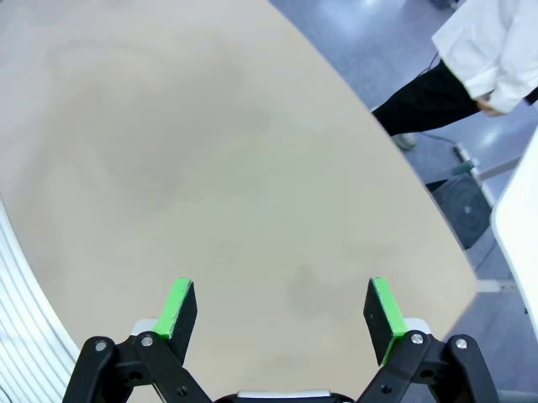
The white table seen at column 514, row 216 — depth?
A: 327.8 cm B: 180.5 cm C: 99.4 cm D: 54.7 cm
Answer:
D
